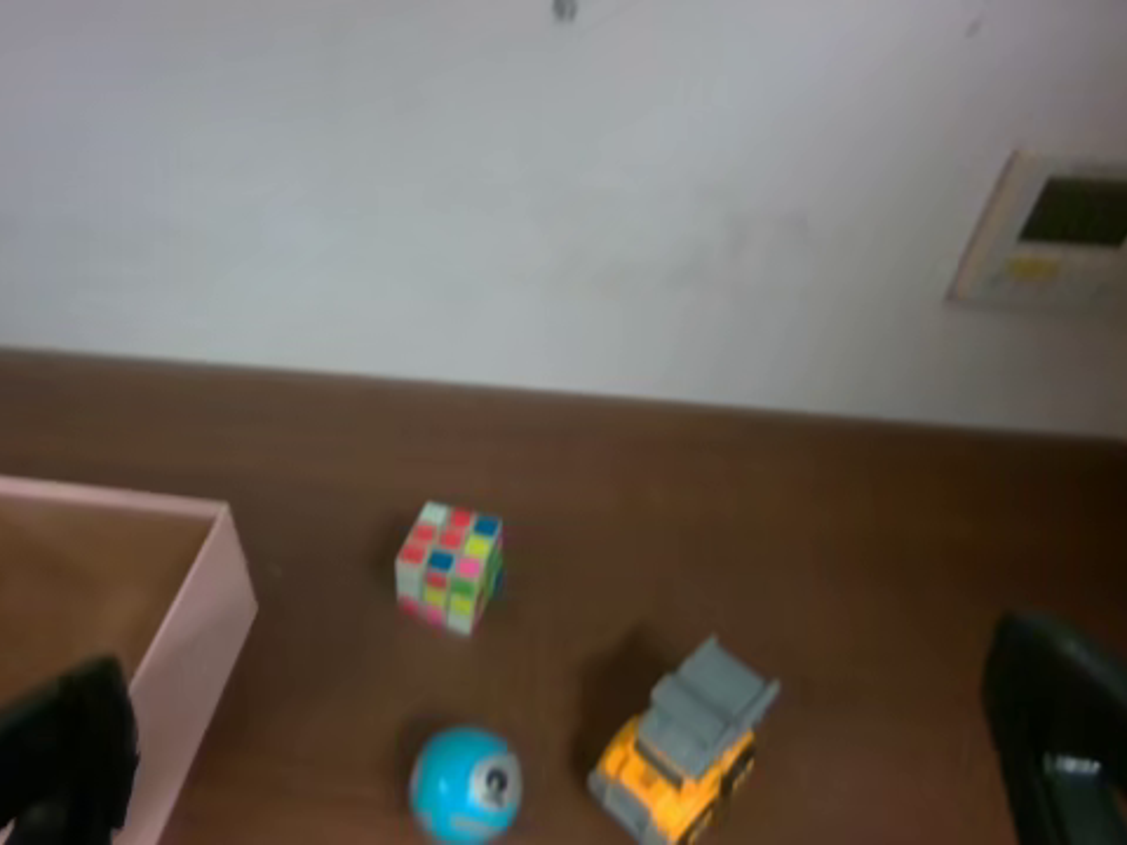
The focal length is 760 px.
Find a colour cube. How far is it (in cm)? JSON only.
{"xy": [451, 550], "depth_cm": 49.9}
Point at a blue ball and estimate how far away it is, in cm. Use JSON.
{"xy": [468, 773], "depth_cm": 38.5}
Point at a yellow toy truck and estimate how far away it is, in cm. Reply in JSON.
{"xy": [677, 761], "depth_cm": 38.5}
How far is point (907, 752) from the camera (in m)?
0.463
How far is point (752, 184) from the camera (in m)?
0.585
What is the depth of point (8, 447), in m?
0.636
